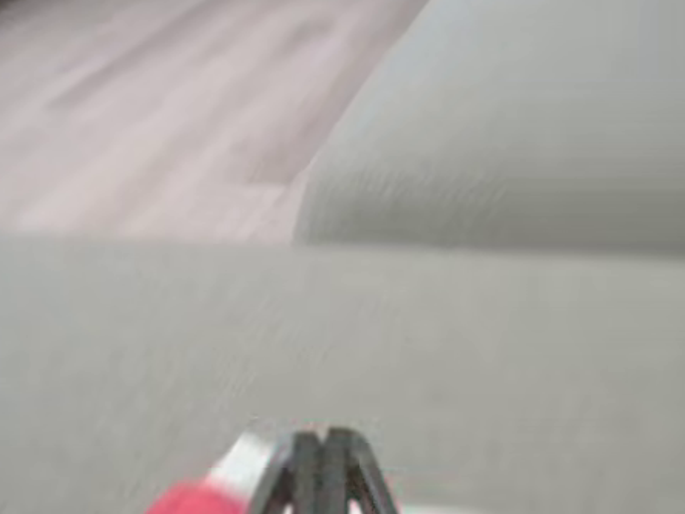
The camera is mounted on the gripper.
[request] Estimate how far from the lens the surface at 232,357 is.
[reply] I'd say 25.5 cm.
[request] From where the camera sits, does the surface at 573,153 lie nearer than the surface at 28,79?
[reply] yes
[request] Let me know the depth of the surface at 474,294.
[reply] Close to 28.1 cm.
